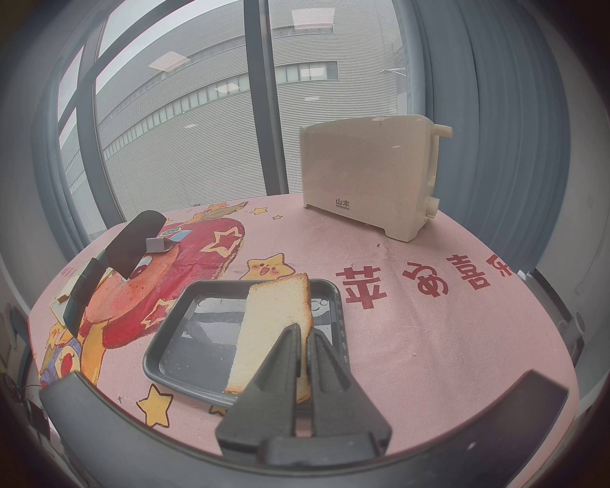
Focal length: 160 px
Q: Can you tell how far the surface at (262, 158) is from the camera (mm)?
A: 643 mm.
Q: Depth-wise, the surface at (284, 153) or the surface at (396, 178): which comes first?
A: The surface at (396, 178).
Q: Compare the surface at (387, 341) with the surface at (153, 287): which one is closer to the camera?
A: The surface at (387, 341).
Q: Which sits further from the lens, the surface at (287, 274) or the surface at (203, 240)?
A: The surface at (203, 240).
